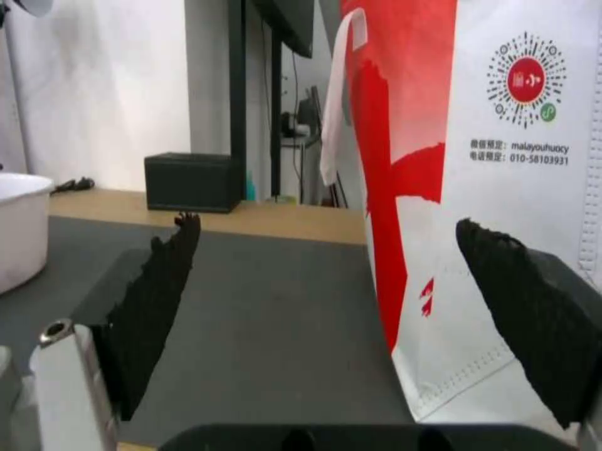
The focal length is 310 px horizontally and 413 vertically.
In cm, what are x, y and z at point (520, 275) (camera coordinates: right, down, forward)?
(6.5, 1.1, 9.0)

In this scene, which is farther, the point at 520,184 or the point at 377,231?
the point at 377,231

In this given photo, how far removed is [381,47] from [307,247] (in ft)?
1.22

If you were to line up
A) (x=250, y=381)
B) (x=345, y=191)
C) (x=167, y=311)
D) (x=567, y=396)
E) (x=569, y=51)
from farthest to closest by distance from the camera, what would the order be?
(x=345, y=191)
(x=250, y=381)
(x=569, y=51)
(x=167, y=311)
(x=567, y=396)

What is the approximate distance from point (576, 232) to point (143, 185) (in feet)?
3.15

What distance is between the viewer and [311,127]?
98.54 inches

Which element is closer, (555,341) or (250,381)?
(555,341)

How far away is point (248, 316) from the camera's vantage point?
1.252 feet

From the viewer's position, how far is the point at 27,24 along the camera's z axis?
0.85 metres

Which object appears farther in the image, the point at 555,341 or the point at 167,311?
the point at 167,311

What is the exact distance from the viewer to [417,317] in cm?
23.8

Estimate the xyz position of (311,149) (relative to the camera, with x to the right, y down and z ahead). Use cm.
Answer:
(6.8, -44.5, 239.5)

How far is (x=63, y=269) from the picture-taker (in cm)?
45.8

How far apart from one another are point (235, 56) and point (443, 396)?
2.898 ft

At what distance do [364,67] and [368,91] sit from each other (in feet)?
0.05

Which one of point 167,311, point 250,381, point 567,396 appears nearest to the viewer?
point 567,396

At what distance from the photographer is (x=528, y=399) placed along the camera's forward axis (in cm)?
22.2

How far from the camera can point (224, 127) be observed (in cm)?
105.0

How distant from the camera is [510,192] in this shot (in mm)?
209

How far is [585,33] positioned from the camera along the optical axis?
0.616 feet

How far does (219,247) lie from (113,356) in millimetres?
492

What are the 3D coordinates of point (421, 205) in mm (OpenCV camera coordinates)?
(88, -11, 226)

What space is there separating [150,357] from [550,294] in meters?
0.11
